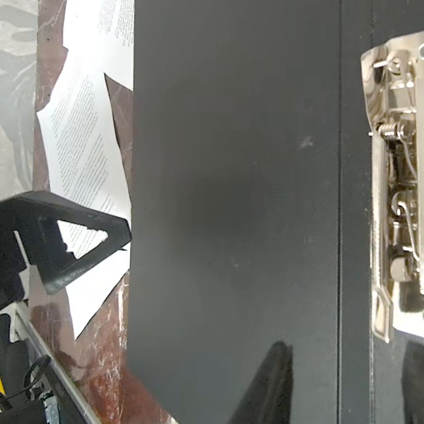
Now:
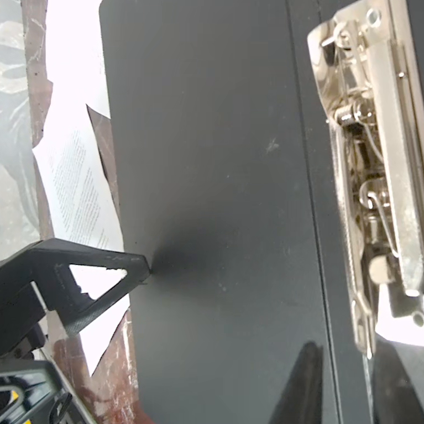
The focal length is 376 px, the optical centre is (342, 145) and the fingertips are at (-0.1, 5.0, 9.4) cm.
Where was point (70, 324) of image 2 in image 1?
[49, 282]
